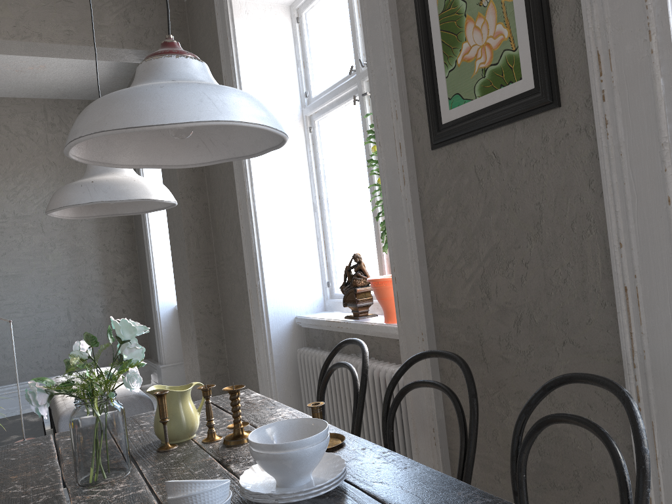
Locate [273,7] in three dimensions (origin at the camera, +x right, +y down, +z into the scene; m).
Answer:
(-0.52, -1.46, 3.47)

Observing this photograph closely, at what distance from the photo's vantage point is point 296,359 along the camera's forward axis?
134 inches

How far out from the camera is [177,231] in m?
4.17

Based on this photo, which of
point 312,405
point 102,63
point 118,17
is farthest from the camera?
point 102,63

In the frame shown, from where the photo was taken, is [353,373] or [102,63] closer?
[353,373]

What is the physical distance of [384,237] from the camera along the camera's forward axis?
2.65 m

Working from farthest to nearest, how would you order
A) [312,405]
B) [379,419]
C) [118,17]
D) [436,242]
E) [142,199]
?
[118,17]
[379,419]
[436,242]
[142,199]
[312,405]

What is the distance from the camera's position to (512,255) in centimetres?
165

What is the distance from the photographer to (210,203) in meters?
4.09

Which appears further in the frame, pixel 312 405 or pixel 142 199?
pixel 142 199

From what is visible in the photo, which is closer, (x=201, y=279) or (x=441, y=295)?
(x=441, y=295)

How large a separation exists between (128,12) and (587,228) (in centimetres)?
363

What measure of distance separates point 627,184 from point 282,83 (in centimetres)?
257

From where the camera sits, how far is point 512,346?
5.53ft

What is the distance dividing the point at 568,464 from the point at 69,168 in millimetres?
6355

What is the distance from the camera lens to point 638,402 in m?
1.32

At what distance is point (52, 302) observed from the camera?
20.6 ft

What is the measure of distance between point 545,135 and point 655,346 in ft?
1.91

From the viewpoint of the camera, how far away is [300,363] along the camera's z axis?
10.8 ft

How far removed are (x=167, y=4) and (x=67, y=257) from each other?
6.09 metres

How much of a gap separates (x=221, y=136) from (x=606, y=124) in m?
0.85

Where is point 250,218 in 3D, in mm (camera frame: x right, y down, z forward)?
(-641, -196, 3366)

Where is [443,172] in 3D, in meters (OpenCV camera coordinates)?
(0.27, -0.25, 1.87)
